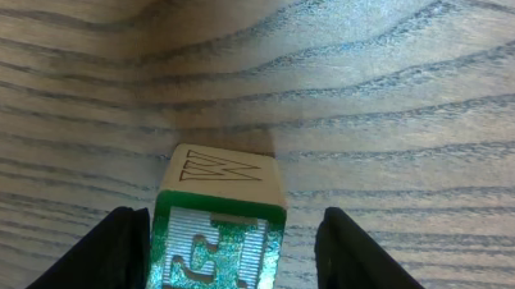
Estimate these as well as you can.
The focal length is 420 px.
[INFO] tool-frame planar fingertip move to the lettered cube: Right: 0.2 centimeters; up: 0.7 centimeters
